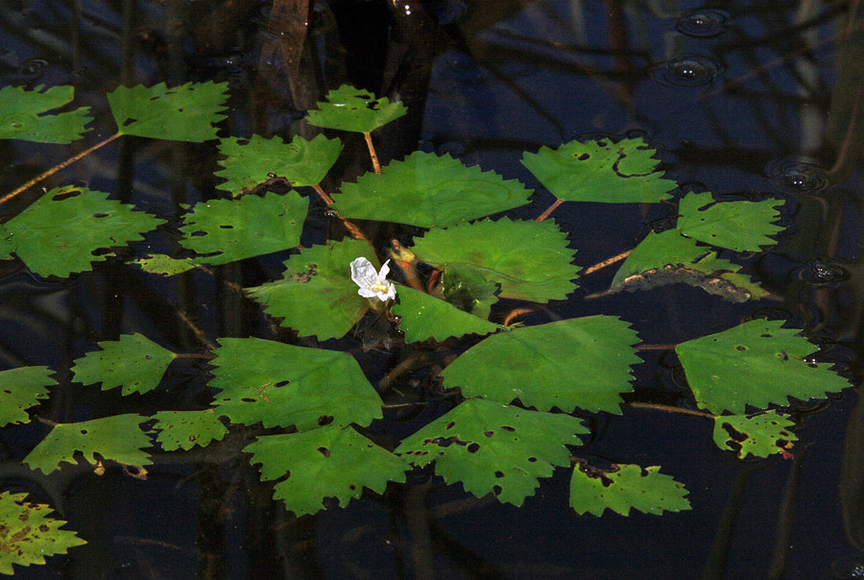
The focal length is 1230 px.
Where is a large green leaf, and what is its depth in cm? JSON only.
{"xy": [428, 193], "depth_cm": 29.6}
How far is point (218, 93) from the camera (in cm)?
33.6
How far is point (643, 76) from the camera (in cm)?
34.0
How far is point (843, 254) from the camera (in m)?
0.281
